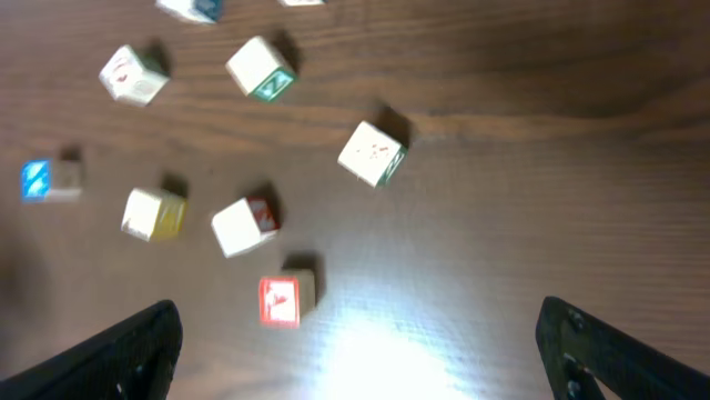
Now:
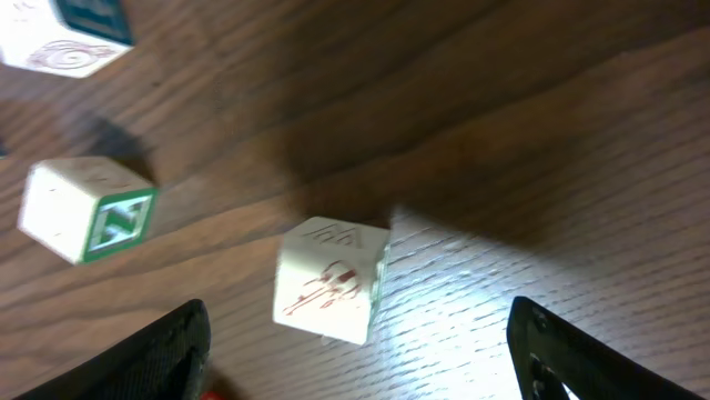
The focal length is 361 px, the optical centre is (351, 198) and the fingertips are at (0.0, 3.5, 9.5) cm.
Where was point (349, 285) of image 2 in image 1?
[383, 153]
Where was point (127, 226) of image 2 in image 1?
[274, 88]
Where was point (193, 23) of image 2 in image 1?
[360, 8]
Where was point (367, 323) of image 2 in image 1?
[383, 172]
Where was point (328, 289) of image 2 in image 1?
[373, 151]
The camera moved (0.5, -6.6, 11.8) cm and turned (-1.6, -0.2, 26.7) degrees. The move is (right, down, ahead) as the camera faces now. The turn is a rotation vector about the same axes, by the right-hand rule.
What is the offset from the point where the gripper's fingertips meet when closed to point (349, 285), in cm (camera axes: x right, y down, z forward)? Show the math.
Match in image 1: (383, 153)
Lens distortion: small
Without the rotation = (383, 153) rotated by (1.6, 0.2, -26.7) degrees = (358, 133)
Parallax in y = 133 − 285 = -152 px
Pixels from centre = 133 − 198 = -65 px
Depth = (focal length × move down − pixels from centre × move ahead) ÷ parallax = (361 × (-6.6) − (-65) × 11.8) ÷ (-152) = (-2382.6 − (-767)) ÷ (-152) = -1615.6 ÷ (-152) = 10.6 cm
Right of the camera = (x − centre x) × depth ÷ focal length = (349 − 351) × 10.6 ÷ 361 = -0.1 cm
Down from the camera = (y − centre y) × depth ÷ focal length = (285 − 198) × 10.6 ÷ 361 = 2.6 cm
From the fingertips = (right, down, depth) − fingertips = (-0.1, 2.6, 10.6) − (0.0, 3.5, 9.5) = (-0.1, -0.9, 1.1) cm
Between the fingers? maybe
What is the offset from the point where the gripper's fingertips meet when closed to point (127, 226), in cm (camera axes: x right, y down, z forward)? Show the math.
Match in image 1: (274, 88)
Lens distortion: small
Without the rotation = (274, 88) rotated by (1.6, 0.2, -26.7) degrees = (231, 124)
Parallax in x = 231 − 127 = 104 px
Pixels from centre = 231 − 351 = -120 px
Depth = (focal length × move right − pixels from centre × move ahead) ÷ parallax = (361 × 0.5 − (-120) × 11.8) ÷ 104 = (180.5 − (-1416)) ÷ 104 = 1596.5 ÷ 104 = 15.4 cm
Right of the camera = (x − centre x) × depth ÷ focal length = (127 − 351) × 15.4 ÷ 361 = -9.6 cm
Down from the camera = (y − centre y) × depth ÷ focal length = (226 − 198) × 15.4 ÷ 361 = 1.2 cm
From the fingertips = (right, down, depth) − fingertips = (-9.6, 1.2, 15.4) − (0.0, 3.5, 9.5) = (-9.6, -2.3, 5.9) cm
Between the fingers? no
